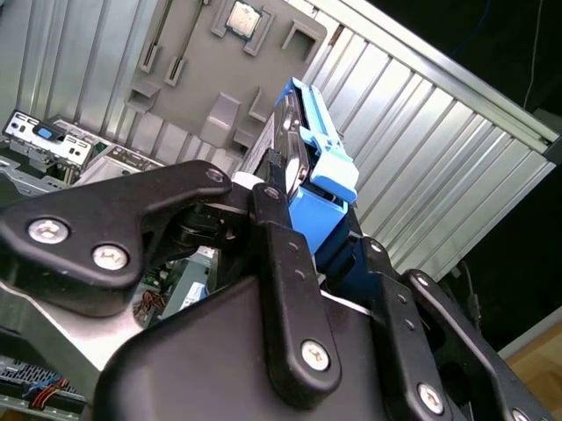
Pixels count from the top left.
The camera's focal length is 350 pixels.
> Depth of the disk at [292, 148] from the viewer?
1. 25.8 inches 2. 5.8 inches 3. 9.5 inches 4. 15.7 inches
2.
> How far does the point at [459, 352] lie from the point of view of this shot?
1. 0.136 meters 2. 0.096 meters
2.
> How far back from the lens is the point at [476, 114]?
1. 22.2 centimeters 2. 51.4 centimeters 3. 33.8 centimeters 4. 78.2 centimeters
2.
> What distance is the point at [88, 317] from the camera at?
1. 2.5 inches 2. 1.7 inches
1.
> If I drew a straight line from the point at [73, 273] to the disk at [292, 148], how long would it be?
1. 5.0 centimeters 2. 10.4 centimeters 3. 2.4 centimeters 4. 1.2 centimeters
2.
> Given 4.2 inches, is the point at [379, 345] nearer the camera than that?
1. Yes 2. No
1.
